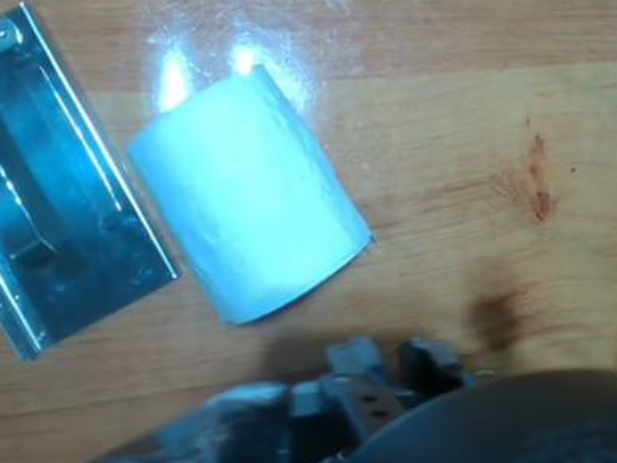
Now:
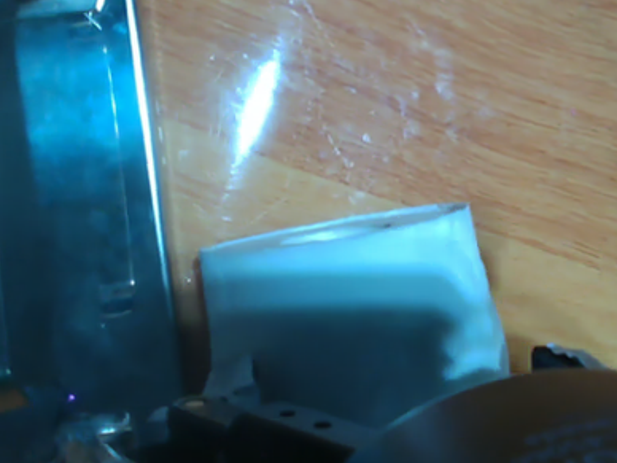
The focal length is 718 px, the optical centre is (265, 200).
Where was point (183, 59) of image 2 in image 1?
[83, 52]
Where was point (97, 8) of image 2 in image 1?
[19, 42]
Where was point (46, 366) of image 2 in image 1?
[77, 263]
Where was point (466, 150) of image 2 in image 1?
[276, 36]
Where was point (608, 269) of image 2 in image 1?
[393, 74]
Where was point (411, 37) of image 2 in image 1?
out of view
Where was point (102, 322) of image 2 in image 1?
[99, 225]
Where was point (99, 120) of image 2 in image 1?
[48, 107]
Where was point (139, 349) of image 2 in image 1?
[126, 232]
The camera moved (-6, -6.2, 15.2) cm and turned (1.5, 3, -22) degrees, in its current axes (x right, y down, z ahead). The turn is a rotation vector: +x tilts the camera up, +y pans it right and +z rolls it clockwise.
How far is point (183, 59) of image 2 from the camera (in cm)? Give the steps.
In image 1: (83, 52)
Lens distortion: small
Without the rotation = (83, 52) rotated by (-1.5, -3, 22) degrees = (111, 5)
Disparity in x = 111 - 183 = -72 px
Pixels from centre = 111 - 265 = -154 px
Depth = (focal length * move right - pixels from centre * move ahead) / disparity = (718 * (-6) - (-154) * 15.2) / (-72) = (-4308 - (-2340.8)) / (-72) = -1967.2 / (-72) = 27.3 cm
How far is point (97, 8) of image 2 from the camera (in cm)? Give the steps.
In image 1: (19, 42)
Lens distortion: small
Without the rotation = (19, 42) rotated by (-1.5, -3, 22) degrees = (54, -30)
Disparity in x = 54 - 97 = -43 px
Pixels from centre = 54 - 265 = -211 px
Depth = (focal length * move right - pixels from centre * move ahead) / disparity = (718 * (-6) - (-211) * 15.2) / (-43) = (-4308 - (-3207.2)) / (-43) = -1100.8 / (-43) = 25.6 cm
